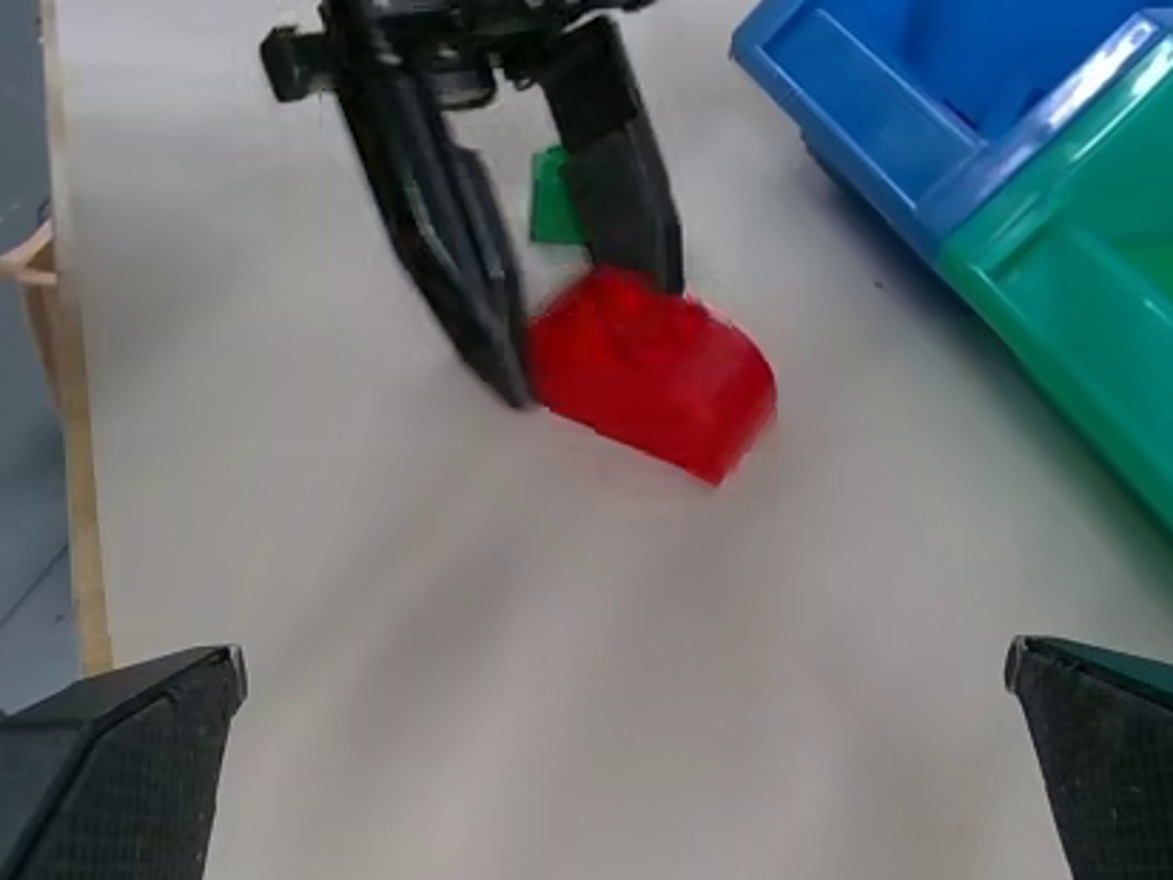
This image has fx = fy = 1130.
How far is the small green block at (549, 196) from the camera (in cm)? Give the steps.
Real size ≈ 2.2 cm
Endpoints: (542, 153), (557, 243)
Apparent size = √((557 - 542)² + (243 - 153)²) = 91 px
Depth = focal length × real size / apparent size = 1130 × 2.2 / 91 = 27.3 cm
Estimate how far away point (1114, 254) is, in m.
0.235
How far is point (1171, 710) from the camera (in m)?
0.080
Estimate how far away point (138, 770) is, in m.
0.079
